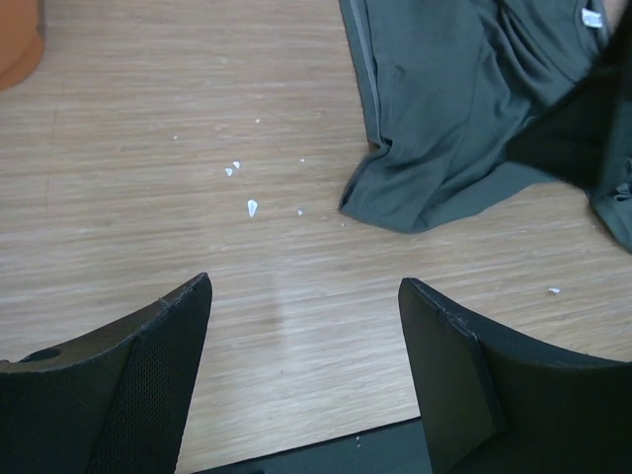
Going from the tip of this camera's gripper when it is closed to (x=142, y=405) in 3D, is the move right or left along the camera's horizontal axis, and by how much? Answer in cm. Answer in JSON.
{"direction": "left", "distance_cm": 3.7}

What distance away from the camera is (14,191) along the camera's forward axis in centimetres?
32.7

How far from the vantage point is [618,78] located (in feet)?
0.632

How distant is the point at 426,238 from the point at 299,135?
0.169 meters

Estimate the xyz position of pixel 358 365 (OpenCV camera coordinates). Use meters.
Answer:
(0.040, 0.120, 0.368)

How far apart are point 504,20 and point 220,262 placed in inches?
17.62

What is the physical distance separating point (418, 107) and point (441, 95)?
0.116 feet

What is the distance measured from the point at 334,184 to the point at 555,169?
20.3 cm

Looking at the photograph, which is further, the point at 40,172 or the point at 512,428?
the point at 40,172

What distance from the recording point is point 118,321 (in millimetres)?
100

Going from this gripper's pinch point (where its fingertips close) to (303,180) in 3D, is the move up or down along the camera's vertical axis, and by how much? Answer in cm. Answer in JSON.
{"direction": "up", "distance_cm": 7.7}

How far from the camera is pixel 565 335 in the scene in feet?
1.394

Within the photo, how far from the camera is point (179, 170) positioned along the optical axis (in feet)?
1.187

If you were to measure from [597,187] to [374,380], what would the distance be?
9.73 inches

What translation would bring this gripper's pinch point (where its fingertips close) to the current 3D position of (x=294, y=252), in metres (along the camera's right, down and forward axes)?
(-0.018, -0.006, 0.224)

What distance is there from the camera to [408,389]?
1.229 feet

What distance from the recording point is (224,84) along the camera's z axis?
386 millimetres

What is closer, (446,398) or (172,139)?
(446,398)

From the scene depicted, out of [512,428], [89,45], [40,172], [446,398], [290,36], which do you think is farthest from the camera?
[290,36]

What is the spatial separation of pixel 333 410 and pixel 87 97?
367 millimetres

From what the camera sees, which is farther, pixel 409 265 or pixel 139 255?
pixel 409 265

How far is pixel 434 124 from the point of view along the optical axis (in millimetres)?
431

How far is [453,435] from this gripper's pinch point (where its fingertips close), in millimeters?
72

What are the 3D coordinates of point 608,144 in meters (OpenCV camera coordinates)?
(0.156, -0.050, 0.204)

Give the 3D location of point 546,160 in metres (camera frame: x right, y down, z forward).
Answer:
(0.147, -0.050, 0.246)

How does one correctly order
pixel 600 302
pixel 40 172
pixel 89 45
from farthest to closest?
pixel 600 302 > pixel 89 45 > pixel 40 172

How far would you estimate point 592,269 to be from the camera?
0.449m
